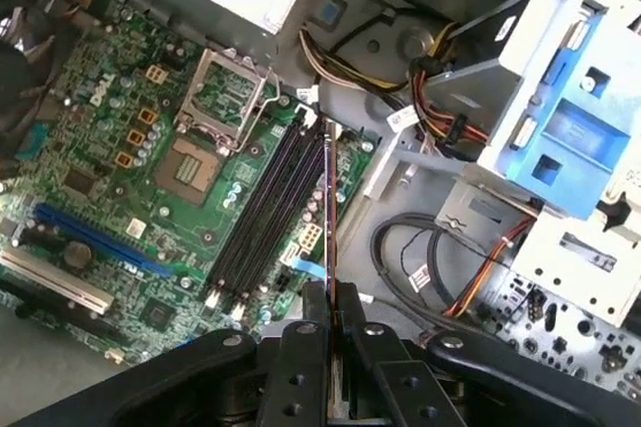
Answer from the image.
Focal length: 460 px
what length is the blue drive cage located at 595,86
In centimetres, please. Round it.
8

Planning a pinch grasp on the blue drive cage located at 595,86: how wide is it, in centimetres? Round it.
4

What depth would a depth sensor at the camera report for the blue drive cage located at 595,86, in centimetres? Round it.
20

